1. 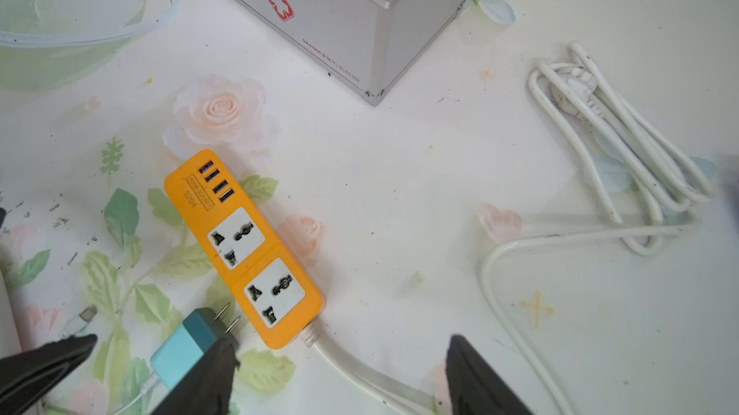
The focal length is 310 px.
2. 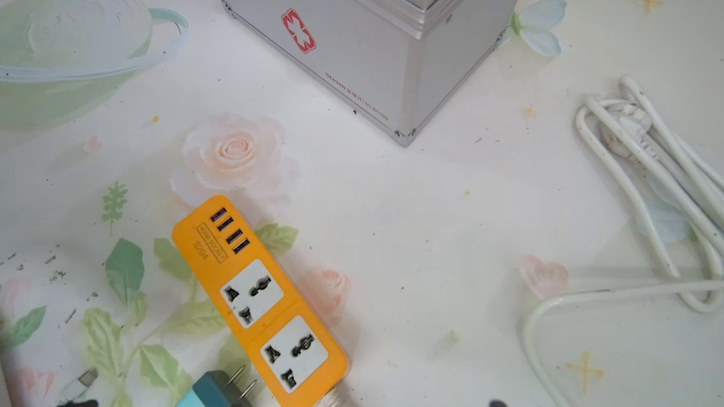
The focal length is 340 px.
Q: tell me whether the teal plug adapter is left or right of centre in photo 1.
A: left
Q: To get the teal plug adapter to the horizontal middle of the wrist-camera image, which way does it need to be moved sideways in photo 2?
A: right
